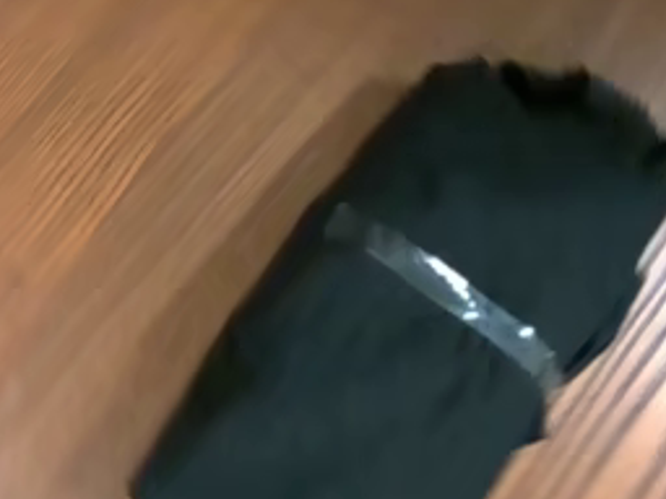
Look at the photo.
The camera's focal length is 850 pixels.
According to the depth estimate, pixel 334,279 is 30.1 centimetres from the camera.
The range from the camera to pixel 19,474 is 32.7 centimetres.
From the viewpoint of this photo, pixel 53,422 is 33.0 centimetres away.
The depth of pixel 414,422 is 29.2 centimetres.
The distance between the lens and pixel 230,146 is 34.8 centimetres.
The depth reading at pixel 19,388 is 32.9 centimetres.
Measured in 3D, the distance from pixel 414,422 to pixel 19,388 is 15.6 centimetres.
